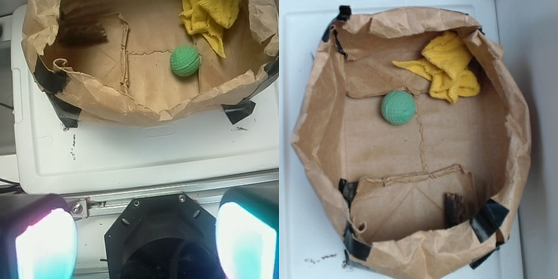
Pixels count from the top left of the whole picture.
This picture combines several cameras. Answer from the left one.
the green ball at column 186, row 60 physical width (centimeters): 3.9
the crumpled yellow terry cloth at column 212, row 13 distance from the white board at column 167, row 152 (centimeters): 19.2
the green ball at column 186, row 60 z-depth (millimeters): 254
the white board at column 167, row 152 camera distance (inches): 11.2
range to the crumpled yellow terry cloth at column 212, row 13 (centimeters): 25.1
